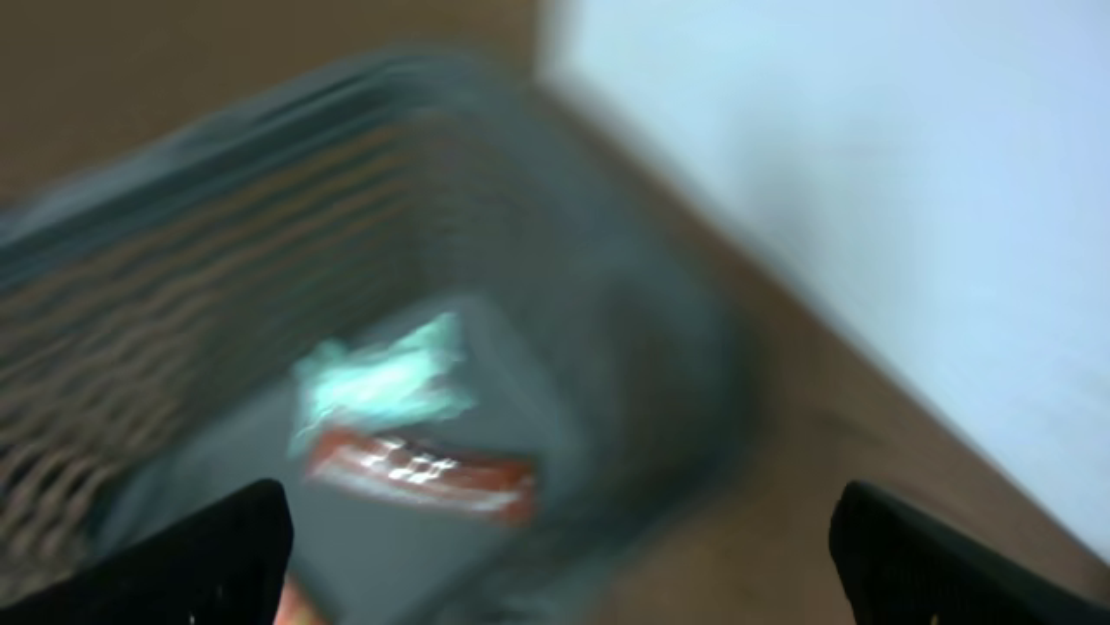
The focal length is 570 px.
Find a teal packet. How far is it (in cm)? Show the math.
Position in the image: (372, 389)
Edges: (301, 400), (456, 363)
Span in the image = √((456 − 301)² + (400 − 363)²) = 159 px
Real span ≈ 13.4 cm
Depth = focal length × real span ÷ span in the image = 570 × 13.4 ÷ 159 = 48.0 cm
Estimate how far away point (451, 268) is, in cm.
50.1
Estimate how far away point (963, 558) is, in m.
0.065
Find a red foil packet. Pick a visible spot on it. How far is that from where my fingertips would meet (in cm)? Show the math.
Where the fingertips would meet: at (553, 513), depth ≈ 9.5 cm
Red foil packet: at (384, 467), depth ≈ 46.0 cm
Ahead = object depth − fingertip depth = 46.0 − 9.5 = 36.5 cm
Right of the fingertips ≈ -14.2 cm
Down from the fingertips ≈ 9.3 cm
Total distance = √(ahead² + right² + down²) = √(36.5² + (-14.2)² + 9.3²) = 40.3 cm
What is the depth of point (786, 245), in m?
0.592
